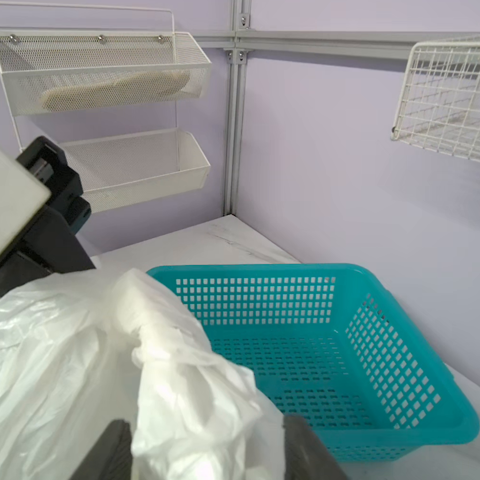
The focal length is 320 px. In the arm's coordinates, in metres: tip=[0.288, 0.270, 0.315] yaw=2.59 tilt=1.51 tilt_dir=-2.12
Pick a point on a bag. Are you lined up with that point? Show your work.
Bag: pixel (185, 378)
Spot straight below the gripper: (199, 432)
Gap right in the image ≈ -0.005 m
Gap up in the image ≈ 0.011 m
Image right, in the arm's axes = (cos(yaw), sin(yaw)) = (cos(2.59), sin(2.59)) = (-0.852, 0.524)
Image up, in the arm's axes = (-sin(yaw), cos(yaw)) = (-0.524, -0.852)
Move = gap right * image right + gap up * image up = -0.005 * (-0.852, 0.524) + 0.011 * (-0.524, -0.852) = (-0.002, -0.012) m
New position = tip + move = (0.288, 0.270) + (-0.002, -0.012) = (0.286, 0.258) m
Length of the move = sqrt((-0.002)^2 + (-0.012)^2) = 0.012 m
Lined up (within 0.02 m)? 0.012 < 0.02, so yes
